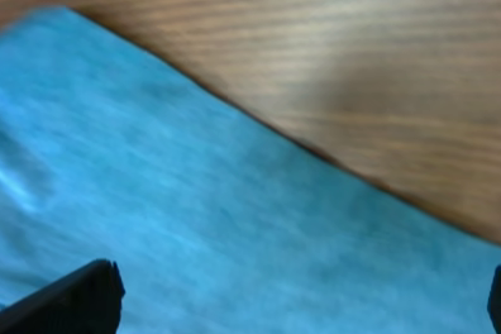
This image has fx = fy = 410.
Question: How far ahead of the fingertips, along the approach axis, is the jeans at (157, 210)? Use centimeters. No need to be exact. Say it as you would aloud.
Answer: nineteen centimetres

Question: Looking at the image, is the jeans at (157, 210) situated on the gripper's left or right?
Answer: left

